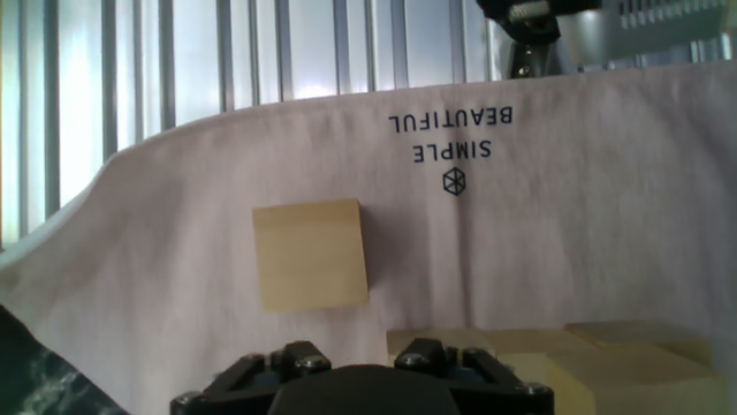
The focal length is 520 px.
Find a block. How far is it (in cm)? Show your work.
Location: (311, 265)
Edges: (257, 261), (362, 251)
Size in the image = sqrt((362 - 257)**2 + (261 - 251)**2) = 105 px
Physical size ~ 5.9 cm
Distance = focal length * physical size / size in the image = 520 * 5.9 / 105 = 29.2 cm
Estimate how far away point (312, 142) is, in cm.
34.8
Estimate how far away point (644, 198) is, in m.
0.348
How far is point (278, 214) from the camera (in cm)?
29.1
